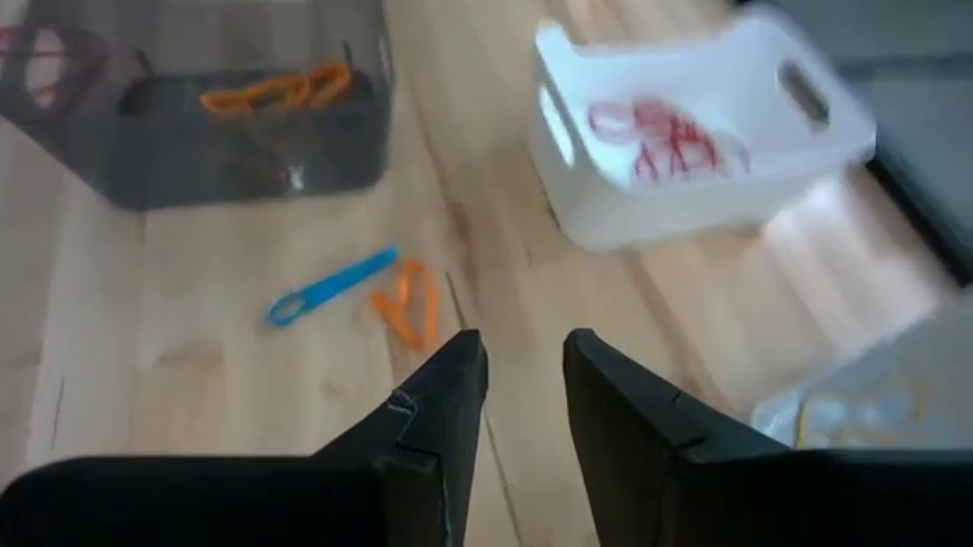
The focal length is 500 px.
The white basket located at (751, 81) lies to the gripper's right.
Aiming the tool tip at the dark translucent basket located at (146, 52) without moving forward requires 25.1 centimetres to the left and 7.8 centimetres up.
Seen from the wrist camera, the white basket located at (751, 81) sits off the gripper axis vertically, at 5.9 centimetres up.
